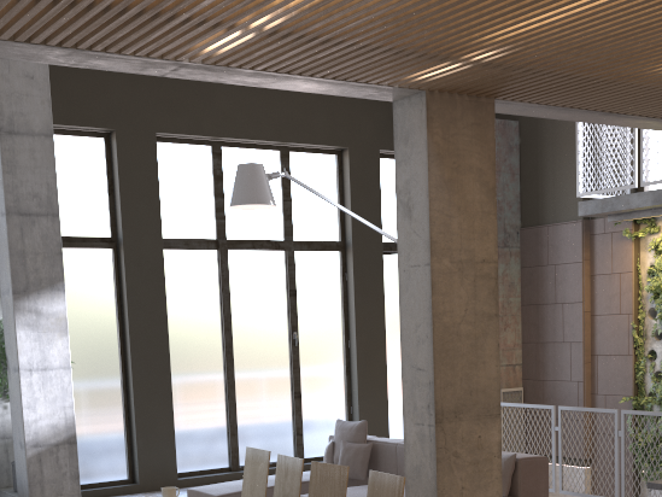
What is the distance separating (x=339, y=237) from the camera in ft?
48.3

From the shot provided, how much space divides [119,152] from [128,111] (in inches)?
19.3

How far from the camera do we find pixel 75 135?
1289 cm

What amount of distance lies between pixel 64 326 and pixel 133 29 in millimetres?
5751

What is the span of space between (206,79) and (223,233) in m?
7.82

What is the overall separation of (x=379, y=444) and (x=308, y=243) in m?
4.74

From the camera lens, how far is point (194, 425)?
13.3 metres

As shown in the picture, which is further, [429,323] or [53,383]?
[53,383]

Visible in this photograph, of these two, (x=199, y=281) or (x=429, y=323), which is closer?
(x=429, y=323)

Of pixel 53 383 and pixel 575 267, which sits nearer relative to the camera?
pixel 53 383

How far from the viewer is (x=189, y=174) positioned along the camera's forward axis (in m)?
13.6

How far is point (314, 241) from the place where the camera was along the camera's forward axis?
14.5 meters

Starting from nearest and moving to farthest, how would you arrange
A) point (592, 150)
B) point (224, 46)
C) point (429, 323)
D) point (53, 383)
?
point (224, 46) → point (429, 323) → point (53, 383) → point (592, 150)

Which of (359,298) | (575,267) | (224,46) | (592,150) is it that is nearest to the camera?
(224,46)

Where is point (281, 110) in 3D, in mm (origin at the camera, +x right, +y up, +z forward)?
(-616, 1698, 14166)

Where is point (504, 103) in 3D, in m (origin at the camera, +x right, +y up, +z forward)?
(1.08, 0.88, 6.84)

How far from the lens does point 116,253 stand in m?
13.0

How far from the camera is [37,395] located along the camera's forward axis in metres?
10.2

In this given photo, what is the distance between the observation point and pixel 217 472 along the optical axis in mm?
13405

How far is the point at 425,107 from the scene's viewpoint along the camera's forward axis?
6436mm

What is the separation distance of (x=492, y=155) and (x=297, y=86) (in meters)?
1.29

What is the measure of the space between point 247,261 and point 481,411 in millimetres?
7767

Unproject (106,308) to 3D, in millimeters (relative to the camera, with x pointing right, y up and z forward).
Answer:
(-2671, -724, 12894)
